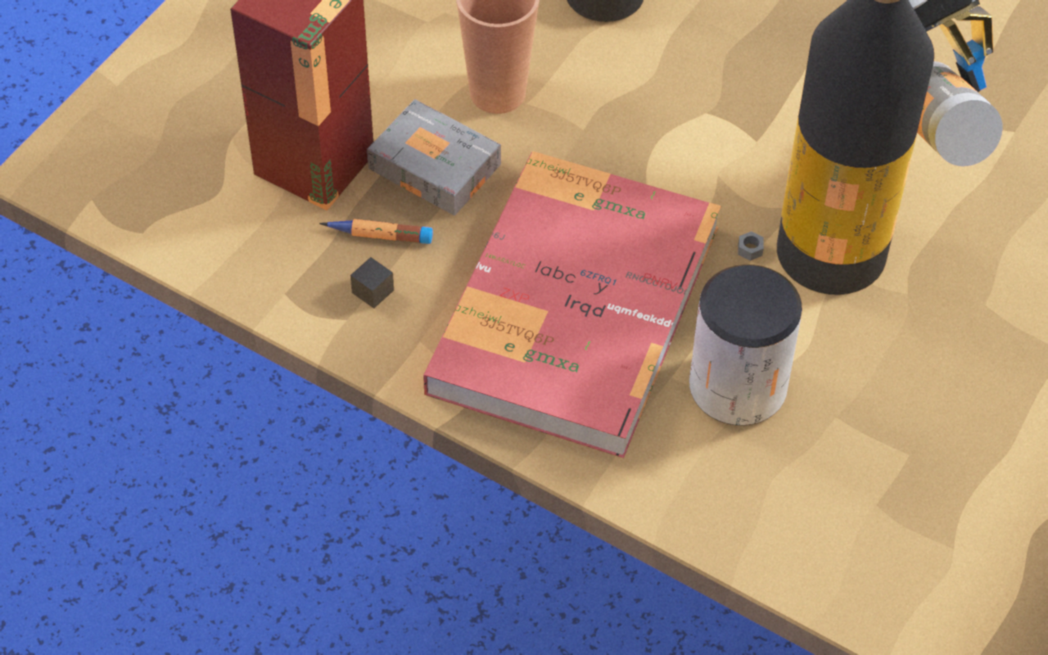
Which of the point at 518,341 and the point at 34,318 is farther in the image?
the point at 34,318

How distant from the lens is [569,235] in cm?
170.5

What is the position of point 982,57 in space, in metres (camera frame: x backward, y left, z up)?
(-1.674, -0.352, 0.207)

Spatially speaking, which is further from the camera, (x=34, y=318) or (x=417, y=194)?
(x=34, y=318)

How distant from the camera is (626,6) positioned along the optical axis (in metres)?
1.863

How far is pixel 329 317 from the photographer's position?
1691 mm

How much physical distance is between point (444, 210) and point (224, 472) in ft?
2.386

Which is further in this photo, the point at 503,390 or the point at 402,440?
the point at 402,440

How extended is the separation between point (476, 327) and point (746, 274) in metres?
0.213

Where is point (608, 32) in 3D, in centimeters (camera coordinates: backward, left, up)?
(-187.0, -7.3, 25.3)

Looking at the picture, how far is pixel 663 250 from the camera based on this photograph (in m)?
1.698

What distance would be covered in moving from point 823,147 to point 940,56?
0.324m

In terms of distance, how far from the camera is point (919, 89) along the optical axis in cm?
153.2

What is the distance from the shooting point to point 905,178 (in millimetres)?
1629

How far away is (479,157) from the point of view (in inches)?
68.97

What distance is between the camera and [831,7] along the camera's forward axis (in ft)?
6.197

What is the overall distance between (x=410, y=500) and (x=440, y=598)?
125 millimetres
